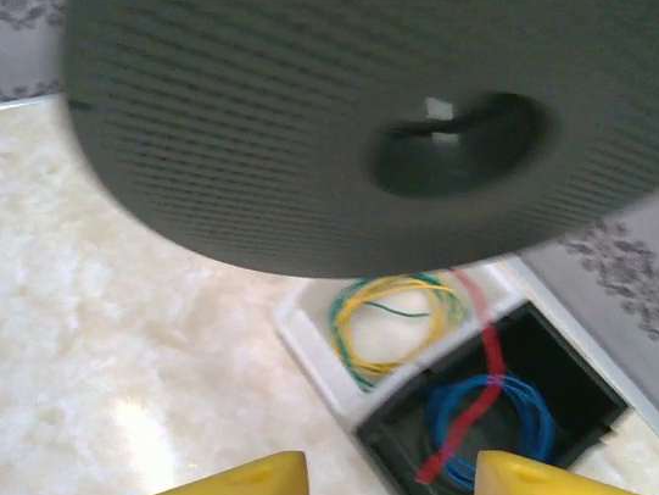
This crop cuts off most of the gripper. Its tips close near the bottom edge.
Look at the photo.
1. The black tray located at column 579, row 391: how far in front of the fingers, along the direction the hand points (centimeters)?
25.3 centimeters
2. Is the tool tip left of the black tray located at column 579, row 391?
yes
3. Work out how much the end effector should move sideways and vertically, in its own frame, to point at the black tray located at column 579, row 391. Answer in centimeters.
right 15.8 centimeters, then down 17.4 centimeters
